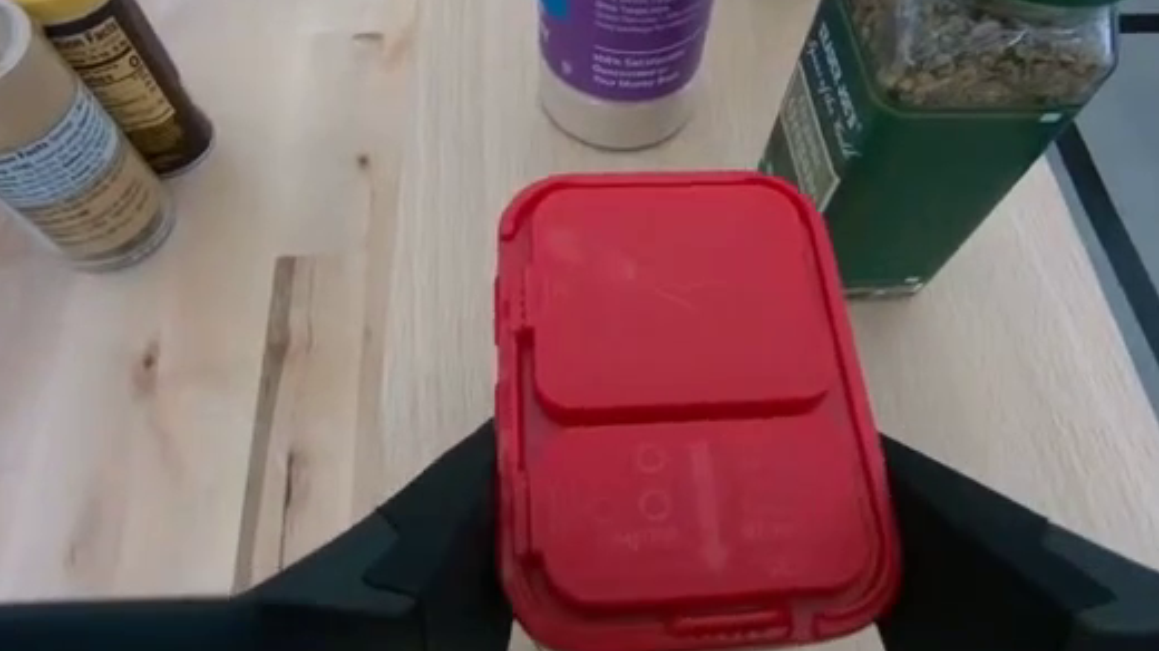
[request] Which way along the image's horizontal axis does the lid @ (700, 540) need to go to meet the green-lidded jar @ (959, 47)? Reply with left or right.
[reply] Right.
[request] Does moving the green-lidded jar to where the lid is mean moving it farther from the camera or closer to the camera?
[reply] Closer.
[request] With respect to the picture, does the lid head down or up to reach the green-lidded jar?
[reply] Up.
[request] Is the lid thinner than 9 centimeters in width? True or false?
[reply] True.
